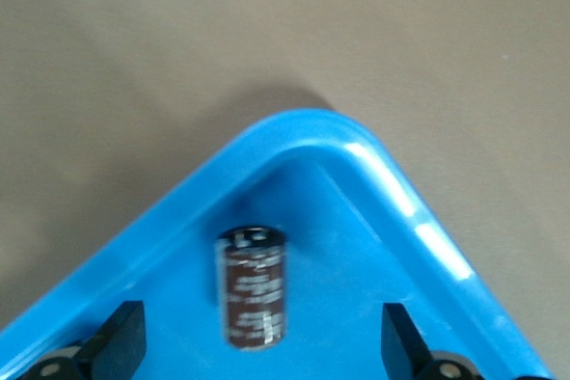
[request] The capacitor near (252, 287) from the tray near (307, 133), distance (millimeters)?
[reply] 62
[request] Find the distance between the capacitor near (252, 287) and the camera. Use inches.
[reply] 6.1
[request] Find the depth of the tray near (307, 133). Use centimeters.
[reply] 14.6
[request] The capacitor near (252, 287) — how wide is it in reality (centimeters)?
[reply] 2.7
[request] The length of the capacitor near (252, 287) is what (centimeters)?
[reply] 4.9
